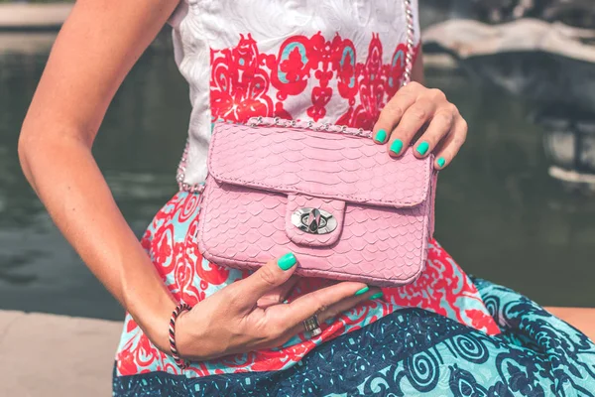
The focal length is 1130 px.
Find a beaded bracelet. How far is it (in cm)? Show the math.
Pixel: (173, 335)
Edges: (178, 305), (179, 368)
Size in the image = √((179 - 178)² + (368 - 305)²) = 63 px
Physical size ≈ 5.6 cm
Distance = focal length · physical size / size in the image = 1130 · 5.6 / 63 = 100.4 cm
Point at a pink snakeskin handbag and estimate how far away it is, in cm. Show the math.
Pixel: (316, 201)
Edges: (207, 182), (431, 223)
Size in the image = √((431 - 207)² + (223 - 182)²) = 228 px
Physical size ≈ 19.6 cm
Distance = focal length · physical size / size in the image = 1130 · 19.6 / 228 = 97.1 cm
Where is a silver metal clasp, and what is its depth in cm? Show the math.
Pixel: (313, 220)
Edges: (292, 217), (336, 224)
Size in the image = √((336 - 292)² + (224 - 217)²) = 45 px
Physical size ≈ 3.8 cm
Distance = focal length · physical size / size in the image = 1130 · 3.8 / 45 = 95.4 cm
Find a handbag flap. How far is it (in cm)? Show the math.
Pixel: (317, 166)
Edges: (210, 148), (428, 182)
Size in the image = √((428 - 210)² + (182 - 148)²) = 221 px
Physical size ≈ 19.1 cm
Distance = focal length · physical size / size in the image = 1130 · 19.1 / 221 = 97.7 cm
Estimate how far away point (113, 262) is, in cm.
99.9
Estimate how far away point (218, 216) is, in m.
0.974
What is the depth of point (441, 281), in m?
1.101
